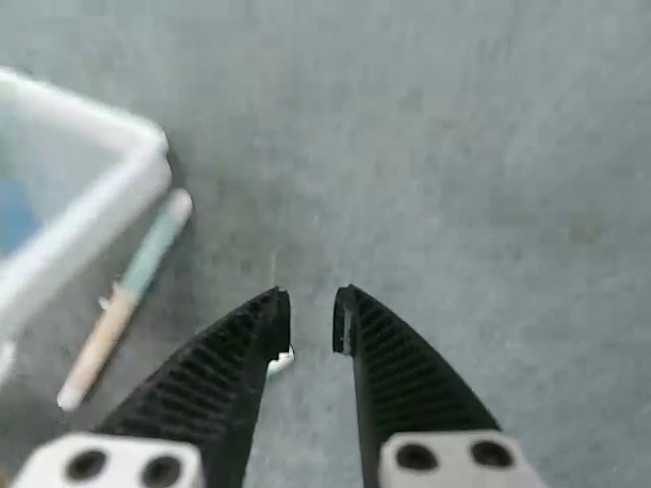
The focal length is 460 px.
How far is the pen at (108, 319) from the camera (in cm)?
27.1
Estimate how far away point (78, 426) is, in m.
0.273
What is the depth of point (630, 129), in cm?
26.3
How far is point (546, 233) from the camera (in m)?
0.265
